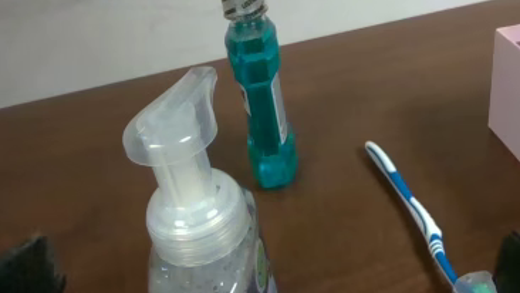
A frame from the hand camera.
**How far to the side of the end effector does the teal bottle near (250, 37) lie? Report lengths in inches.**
0.9 inches to the left to line up with the teal bottle near (250, 37).

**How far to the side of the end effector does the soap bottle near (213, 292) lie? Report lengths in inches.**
1.0 inches to the left to line up with the soap bottle near (213, 292).

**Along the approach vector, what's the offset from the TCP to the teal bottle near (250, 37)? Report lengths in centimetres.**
Roughly 23.8 centimetres.

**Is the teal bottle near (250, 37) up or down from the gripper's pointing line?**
For pointing at the teal bottle near (250, 37), the required vertical shift in the gripper frame is down.

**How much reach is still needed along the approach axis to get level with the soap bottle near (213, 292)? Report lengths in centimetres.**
About 5.3 centimetres, forward only.

